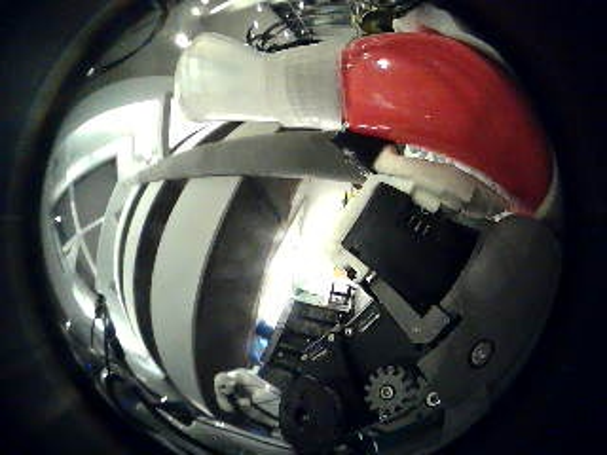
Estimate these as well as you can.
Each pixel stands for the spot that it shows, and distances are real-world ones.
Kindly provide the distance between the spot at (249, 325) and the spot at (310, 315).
Roughly 161 cm.

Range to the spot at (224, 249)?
Estimated at 181 cm.

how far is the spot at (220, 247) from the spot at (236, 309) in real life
That's roughly 130 cm.

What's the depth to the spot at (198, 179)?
Depth: 213 cm.

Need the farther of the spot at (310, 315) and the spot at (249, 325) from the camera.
I'd go with the spot at (310, 315).

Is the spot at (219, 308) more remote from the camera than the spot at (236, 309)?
Nope

